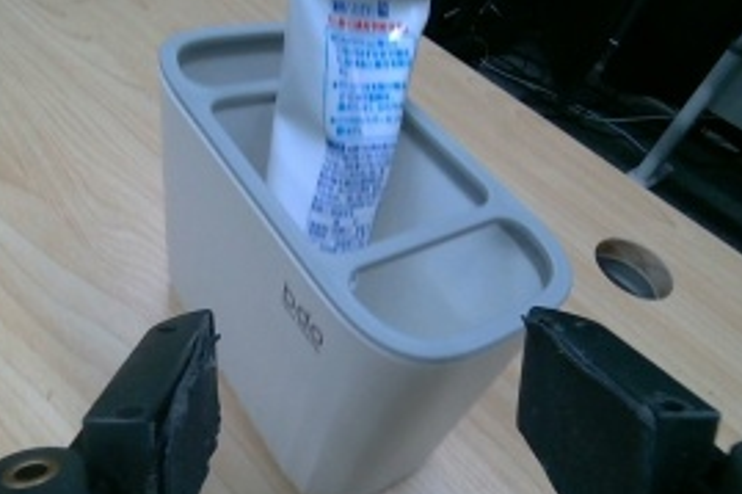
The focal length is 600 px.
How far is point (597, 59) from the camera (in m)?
1.908
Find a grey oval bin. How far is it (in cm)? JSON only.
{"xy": [373, 332], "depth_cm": 14.8}
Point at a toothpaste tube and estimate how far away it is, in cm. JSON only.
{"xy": [357, 17], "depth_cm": 17.8}
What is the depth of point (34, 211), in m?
0.296
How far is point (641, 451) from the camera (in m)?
0.069
